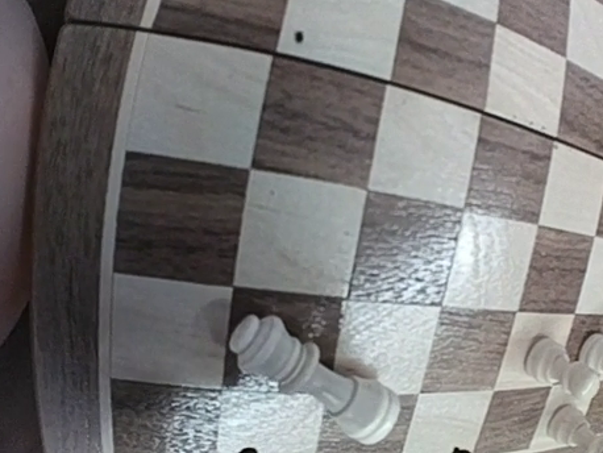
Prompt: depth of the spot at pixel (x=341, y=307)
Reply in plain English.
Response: Depth: 11.8 cm.

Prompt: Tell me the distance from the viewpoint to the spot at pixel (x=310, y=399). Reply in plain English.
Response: Looks like 12.1 cm.

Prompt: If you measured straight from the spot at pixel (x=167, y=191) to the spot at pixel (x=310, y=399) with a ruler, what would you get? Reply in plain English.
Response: roughly 6.9 cm

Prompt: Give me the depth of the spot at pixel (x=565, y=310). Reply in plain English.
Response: Estimated at 13.8 cm.

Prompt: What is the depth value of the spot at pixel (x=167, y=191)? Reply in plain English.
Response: I'd estimate 10.4 cm.

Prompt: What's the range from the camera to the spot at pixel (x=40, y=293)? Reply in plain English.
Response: It's 10.0 cm away.

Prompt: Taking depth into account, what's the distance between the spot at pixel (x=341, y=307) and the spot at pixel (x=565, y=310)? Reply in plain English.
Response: It's about 8.7 cm.

